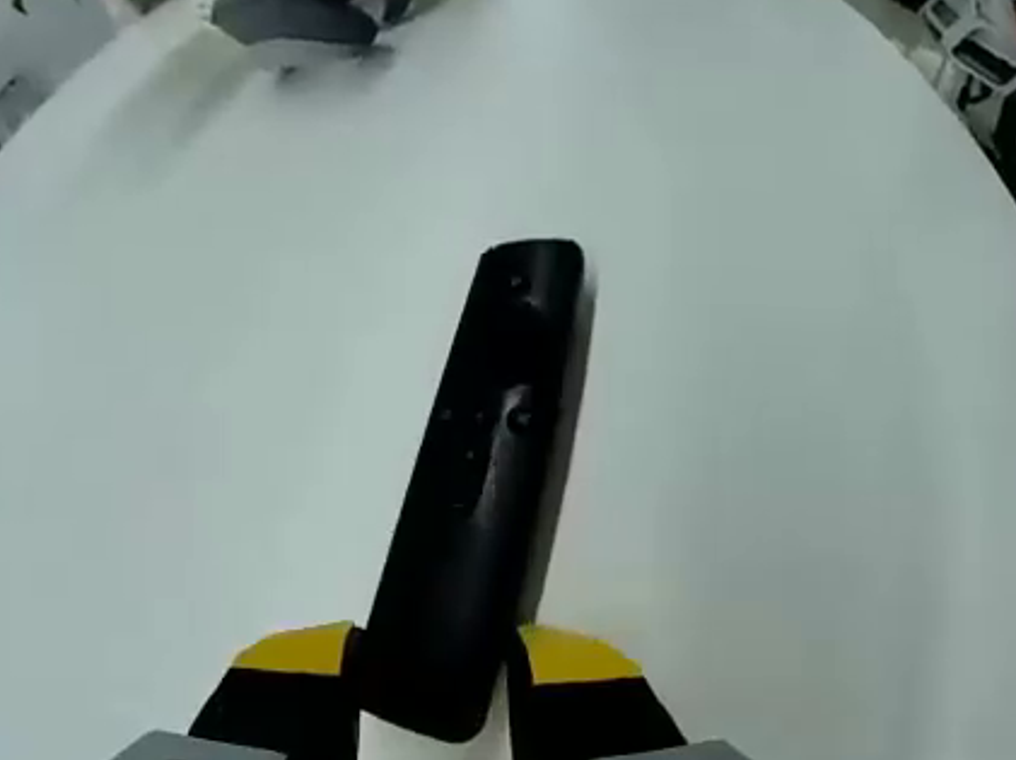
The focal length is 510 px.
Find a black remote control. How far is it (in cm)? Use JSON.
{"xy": [450, 589], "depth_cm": 10.9}
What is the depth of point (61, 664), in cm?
13.1
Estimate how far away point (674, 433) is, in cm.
13.6
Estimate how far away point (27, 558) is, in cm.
15.7
